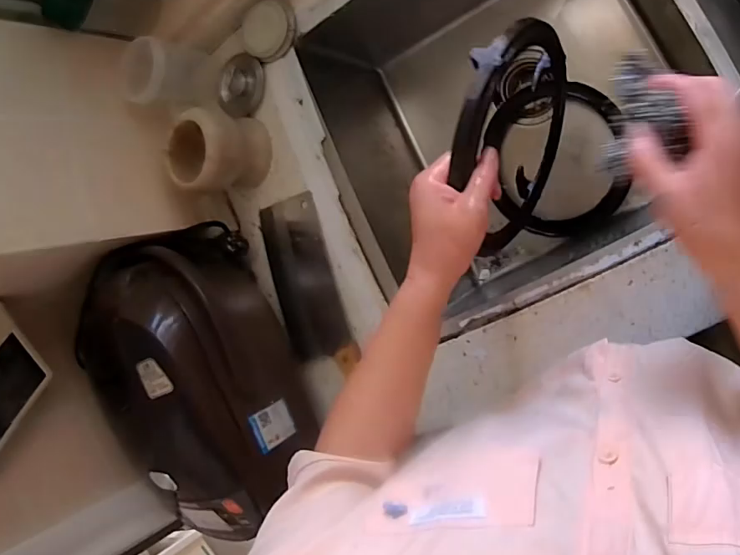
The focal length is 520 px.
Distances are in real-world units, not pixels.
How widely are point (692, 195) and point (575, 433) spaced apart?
0.18 metres

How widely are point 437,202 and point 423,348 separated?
0.377 ft

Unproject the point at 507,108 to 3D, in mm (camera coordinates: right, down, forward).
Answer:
(191, -237, 674)

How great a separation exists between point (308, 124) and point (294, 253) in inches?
6.25

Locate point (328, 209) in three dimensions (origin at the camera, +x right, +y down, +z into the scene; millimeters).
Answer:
(-50, -80, 607)

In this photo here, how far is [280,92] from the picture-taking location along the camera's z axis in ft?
2.02

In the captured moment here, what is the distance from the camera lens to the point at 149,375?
1.605 feet

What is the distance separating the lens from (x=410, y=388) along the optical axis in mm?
404

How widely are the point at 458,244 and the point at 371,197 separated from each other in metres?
0.28

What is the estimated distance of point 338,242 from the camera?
0.61 meters

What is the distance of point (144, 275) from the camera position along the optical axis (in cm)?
52.8

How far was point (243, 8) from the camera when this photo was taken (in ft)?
1.98

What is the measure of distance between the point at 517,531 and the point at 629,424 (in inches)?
4.52

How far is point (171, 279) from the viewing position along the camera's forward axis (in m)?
0.53

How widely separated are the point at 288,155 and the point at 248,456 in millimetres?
357

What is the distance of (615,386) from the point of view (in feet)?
1.14

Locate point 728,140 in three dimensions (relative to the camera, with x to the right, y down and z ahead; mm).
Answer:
(198, -73, 227)

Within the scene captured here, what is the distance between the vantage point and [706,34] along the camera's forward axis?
36.8cm
